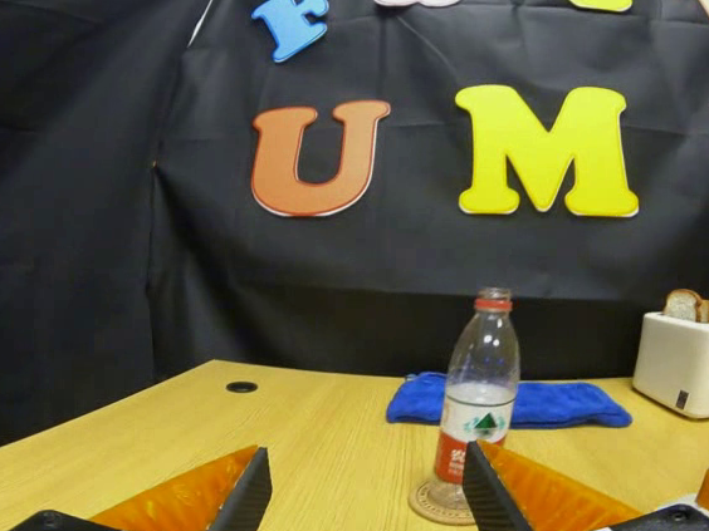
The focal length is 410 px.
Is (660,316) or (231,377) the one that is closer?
(660,316)

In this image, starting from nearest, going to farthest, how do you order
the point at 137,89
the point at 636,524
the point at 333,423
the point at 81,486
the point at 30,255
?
the point at 636,524 → the point at 81,486 → the point at 333,423 → the point at 30,255 → the point at 137,89

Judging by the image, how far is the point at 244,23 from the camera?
89.8 centimetres

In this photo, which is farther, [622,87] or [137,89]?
[137,89]

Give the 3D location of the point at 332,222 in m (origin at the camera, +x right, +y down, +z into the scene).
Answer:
(-0.041, -0.089, 0.732)

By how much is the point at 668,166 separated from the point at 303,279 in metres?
0.74

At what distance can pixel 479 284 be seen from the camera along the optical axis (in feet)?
2.10

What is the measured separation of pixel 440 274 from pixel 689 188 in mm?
525

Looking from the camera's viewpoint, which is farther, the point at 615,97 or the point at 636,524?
the point at 615,97

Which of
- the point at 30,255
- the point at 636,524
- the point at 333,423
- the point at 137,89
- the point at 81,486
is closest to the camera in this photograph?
the point at 636,524

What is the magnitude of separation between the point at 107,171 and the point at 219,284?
15.34 inches

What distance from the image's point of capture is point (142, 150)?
0.82 m

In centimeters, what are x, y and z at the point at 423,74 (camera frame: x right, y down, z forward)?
(13.3, -44.2, 72.2)

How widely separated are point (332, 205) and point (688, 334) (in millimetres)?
641

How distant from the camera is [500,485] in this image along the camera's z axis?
100mm

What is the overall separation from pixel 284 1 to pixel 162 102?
1.508 ft

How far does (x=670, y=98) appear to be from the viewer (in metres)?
0.56

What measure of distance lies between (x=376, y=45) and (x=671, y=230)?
743mm

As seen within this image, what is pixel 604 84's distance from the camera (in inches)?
23.90

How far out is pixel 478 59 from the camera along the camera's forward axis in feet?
2.24

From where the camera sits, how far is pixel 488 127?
0.66 meters

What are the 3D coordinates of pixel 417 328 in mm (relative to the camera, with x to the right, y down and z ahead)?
(110, 124, 683)

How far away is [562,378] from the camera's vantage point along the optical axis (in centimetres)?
61.8
